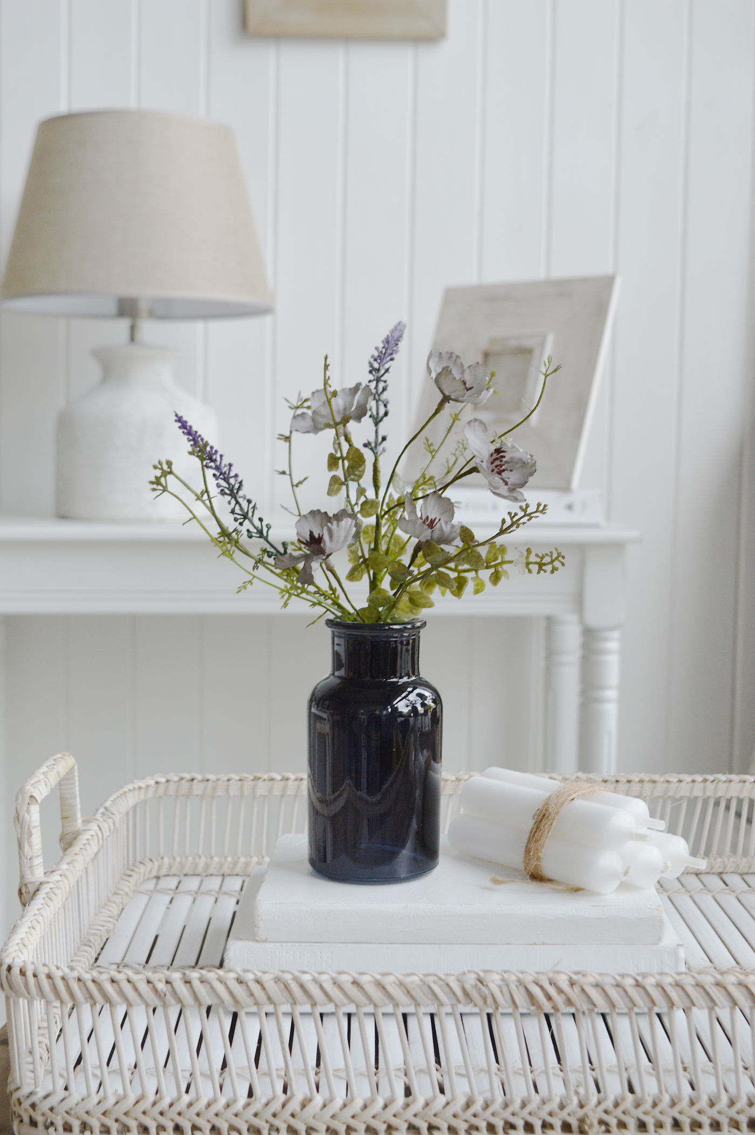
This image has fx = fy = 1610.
The distance from the camera to the white painted wooden block at (437, 952) comes out to 0.946 m.
In real life, the navy blue glass vase is about 0.155 m long.
From one end to the other, the white painted wooden block at (437, 952) is roughly 0.266 m.
The estimated width of the navy blue glass vase is 0.078 m.
